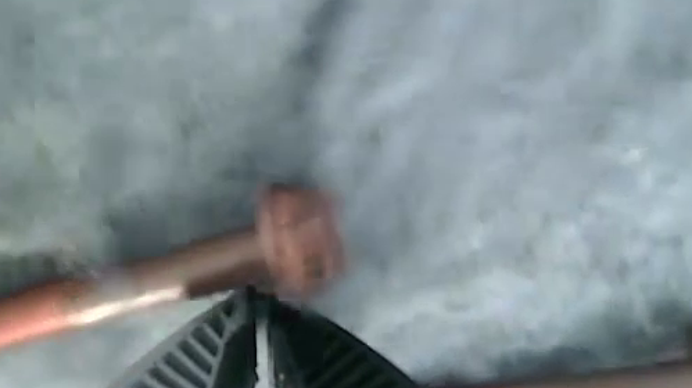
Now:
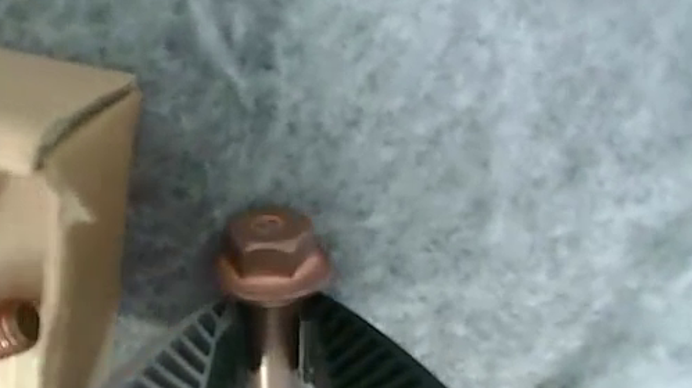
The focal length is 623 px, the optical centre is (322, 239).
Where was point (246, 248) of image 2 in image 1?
moved
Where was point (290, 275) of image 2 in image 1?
moved
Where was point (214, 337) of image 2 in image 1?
on the gripper
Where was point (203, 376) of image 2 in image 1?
on the gripper
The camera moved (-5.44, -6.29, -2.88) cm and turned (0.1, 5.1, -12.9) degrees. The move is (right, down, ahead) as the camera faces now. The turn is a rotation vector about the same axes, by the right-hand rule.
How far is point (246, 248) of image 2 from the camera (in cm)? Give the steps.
Same point in image 1: it moved, so can't triangulate
Depth ~ 11.1 cm
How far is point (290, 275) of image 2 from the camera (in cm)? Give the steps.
Same point in image 1: it moved, so can't triangulate
Depth ~ 11.2 cm
